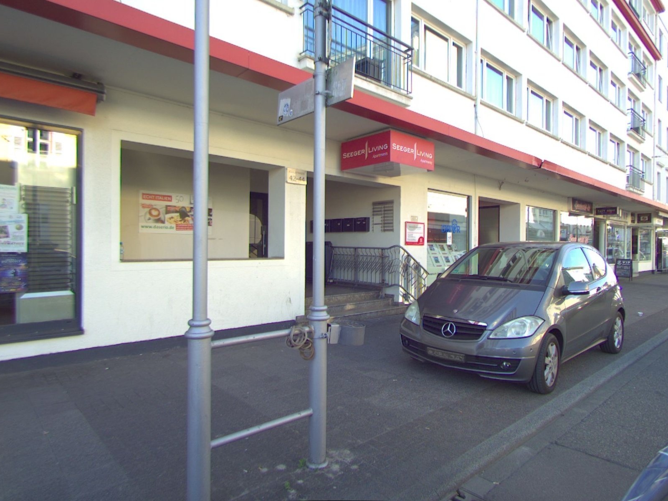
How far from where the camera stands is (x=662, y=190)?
2670cm

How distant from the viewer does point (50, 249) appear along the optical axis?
4.99 metres

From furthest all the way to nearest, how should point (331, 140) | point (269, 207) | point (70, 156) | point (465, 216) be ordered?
1. point (465, 216)
2. point (269, 207)
3. point (70, 156)
4. point (331, 140)

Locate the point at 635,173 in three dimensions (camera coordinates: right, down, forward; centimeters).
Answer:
(1655, -407, 2252)

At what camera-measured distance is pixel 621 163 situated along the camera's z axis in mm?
19715

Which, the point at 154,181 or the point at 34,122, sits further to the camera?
the point at 154,181

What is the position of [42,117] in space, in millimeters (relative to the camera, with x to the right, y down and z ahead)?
(-3317, -1465, 4753)

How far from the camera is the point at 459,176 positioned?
1057cm

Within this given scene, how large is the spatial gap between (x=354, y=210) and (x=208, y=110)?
800cm

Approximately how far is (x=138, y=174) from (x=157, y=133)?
6.91ft

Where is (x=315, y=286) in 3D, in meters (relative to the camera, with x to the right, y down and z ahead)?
(-0.43, 0.80, 9.65)

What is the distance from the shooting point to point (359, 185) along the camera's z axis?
9.99m

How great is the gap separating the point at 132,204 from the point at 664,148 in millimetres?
31808

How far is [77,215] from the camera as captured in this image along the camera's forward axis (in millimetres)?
5065

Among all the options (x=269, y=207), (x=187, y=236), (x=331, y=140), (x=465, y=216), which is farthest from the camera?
(x=465, y=216)

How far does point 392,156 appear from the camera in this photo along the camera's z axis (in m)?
6.73

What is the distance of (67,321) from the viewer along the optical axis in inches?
195

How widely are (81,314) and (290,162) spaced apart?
12.3 ft

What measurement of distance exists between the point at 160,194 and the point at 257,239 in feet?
7.24

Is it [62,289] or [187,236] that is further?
[187,236]

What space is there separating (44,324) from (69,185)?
1616 mm

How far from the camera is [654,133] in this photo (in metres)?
24.6

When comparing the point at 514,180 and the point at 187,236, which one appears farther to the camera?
the point at 514,180
